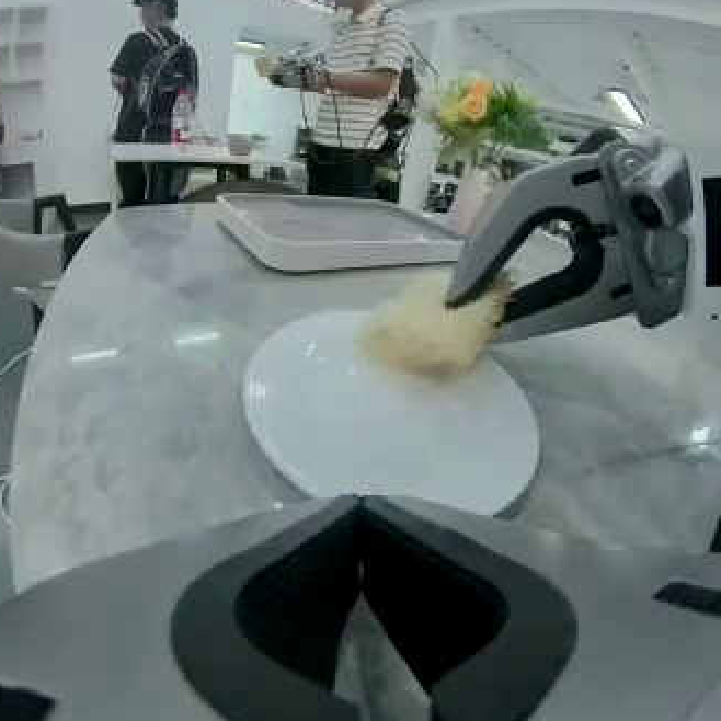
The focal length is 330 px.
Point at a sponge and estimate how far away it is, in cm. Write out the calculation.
Pixel: (424, 334)
Edges: (365, 322), (498, 327)
Apparent size = √((498 - 365)² + (327 - 322)²) = 133 px
Actual size ≈ 7.7 cm
Depth = focal length · actual size / apparent size = 330 · 7.7 / 133 = 19.1 cm
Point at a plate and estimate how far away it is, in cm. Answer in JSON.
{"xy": [367, 428], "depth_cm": 14.7}
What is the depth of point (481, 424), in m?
0.160
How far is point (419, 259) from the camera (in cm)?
37.4
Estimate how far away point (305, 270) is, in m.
0.298
